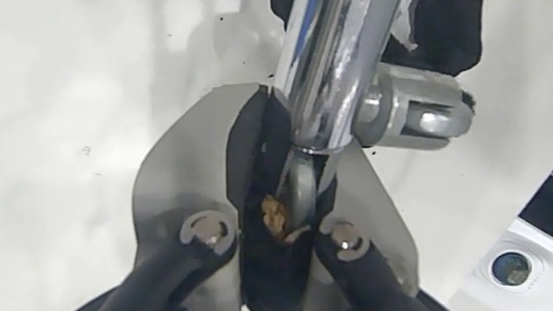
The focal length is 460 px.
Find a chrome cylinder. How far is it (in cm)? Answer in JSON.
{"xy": [344, 10], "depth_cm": 7.9}
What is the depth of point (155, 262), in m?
0.08
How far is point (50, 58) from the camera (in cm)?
24.8
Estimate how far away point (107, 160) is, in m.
0.27
